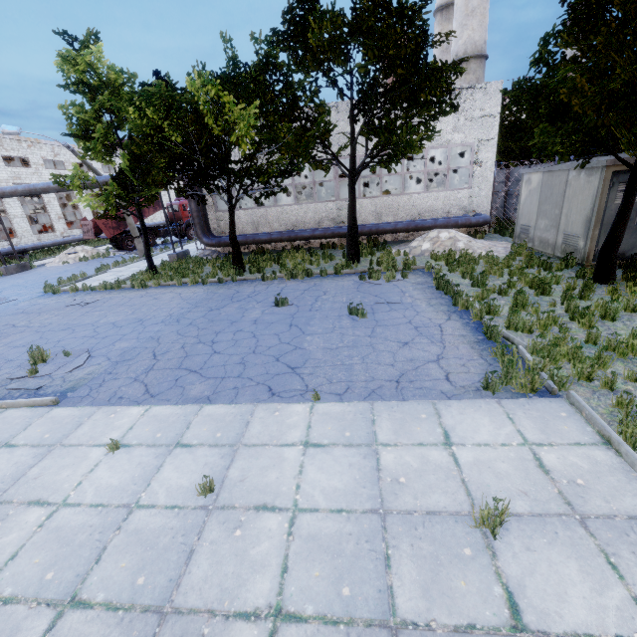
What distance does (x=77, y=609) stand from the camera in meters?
2.93

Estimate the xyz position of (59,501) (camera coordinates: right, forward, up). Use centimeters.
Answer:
(-331, 407, -233)

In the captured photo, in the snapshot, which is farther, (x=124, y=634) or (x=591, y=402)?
(x=591, y=402)

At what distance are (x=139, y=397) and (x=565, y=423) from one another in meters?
7.14

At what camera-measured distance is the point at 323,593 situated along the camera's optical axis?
2.88 metres

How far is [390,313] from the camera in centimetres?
903

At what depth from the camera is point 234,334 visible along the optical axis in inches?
338

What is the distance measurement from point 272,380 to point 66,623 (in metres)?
3.98

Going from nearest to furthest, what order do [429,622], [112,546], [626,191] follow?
[429,622], [112,546], [626,191]

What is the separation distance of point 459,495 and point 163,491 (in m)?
3.62

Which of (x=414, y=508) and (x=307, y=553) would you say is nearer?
(x=307, y=553)

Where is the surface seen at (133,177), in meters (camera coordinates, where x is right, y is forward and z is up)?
(-7.67, 13.23, 5.85)

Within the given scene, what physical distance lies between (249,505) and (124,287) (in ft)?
47.0

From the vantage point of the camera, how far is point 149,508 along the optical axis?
3.86 m

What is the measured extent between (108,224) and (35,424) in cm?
2571

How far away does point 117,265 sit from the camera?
67.4 ft

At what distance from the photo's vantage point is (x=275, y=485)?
400 centimetres

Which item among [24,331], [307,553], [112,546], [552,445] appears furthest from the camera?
[24,331]

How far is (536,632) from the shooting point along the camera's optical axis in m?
2.51

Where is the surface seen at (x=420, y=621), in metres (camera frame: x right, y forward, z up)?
(0.84, 2.63, -2.51)

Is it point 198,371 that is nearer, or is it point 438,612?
point 438,612

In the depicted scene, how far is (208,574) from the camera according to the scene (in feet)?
10.2

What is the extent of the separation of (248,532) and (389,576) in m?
1.51
